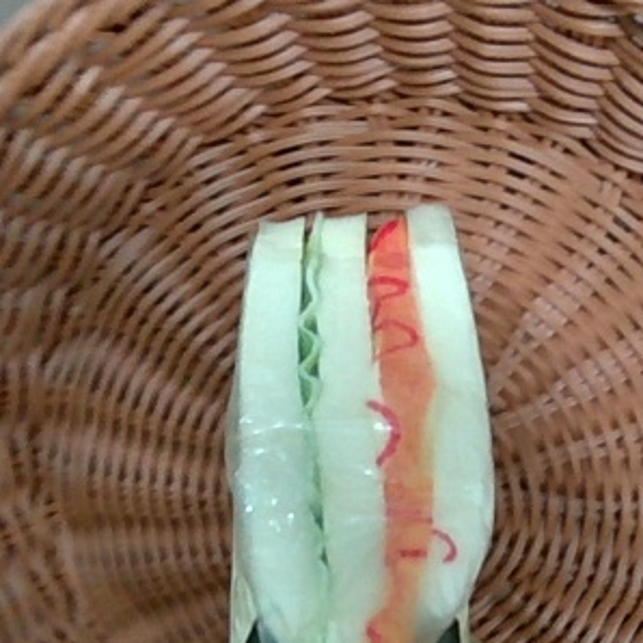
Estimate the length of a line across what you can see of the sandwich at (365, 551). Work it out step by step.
Real span ≈ 4.6 cm
Edges: (235, 553), (487, 550)
Apparent span = √((487 - 235)² + (553 - 550)²) = 252 px
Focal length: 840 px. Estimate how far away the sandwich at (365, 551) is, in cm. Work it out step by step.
Depth = focal length · real span / apparent span = 840 · 4.6 / 252 = 15.3 cm
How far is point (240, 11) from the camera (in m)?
0.195
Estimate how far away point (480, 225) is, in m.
0.227
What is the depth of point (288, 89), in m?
0.221
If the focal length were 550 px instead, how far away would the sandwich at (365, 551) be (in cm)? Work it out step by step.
Depth = focal length · real span / apparent span = 550 · 4.6 / 252 = 10.0 cm
